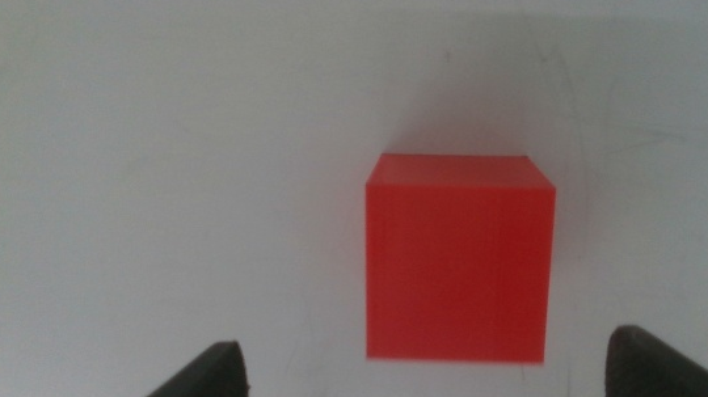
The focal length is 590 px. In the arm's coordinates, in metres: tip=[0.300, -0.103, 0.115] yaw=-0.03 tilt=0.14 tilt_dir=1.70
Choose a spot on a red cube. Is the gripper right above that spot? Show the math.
Red cube: at (458, 207)
Going straight down, the gripper lands at: (435, 299)
Error right in the picture ≈ 0.007 m
Error up in the picture ≈ 0.024 m
Picture right, in the arm's axes = (cos(yaw), sin(yaw)) = (cos(-0.03), sin(-0.03)) = (1.000, -0.030)
Picture up, in the arm's axes = (-sin(yaw), cos(yaw)) = (0.030, 1.000)
Move = error right × picture right + error up × picture up = 0.007 × (1.000, -0.030) + 0.024 × (0.030, 1.000) = (0.008, 0.024) m
Target = tip + move = (0.300, -0.103) + (0.008, 0.024) = (0.308, -0.079) m
Length of the move = √(0.008² + 0.024²) = 0.025 m
Lined up (within 0.02 m)? 0.025 ≥ 0.02, so no
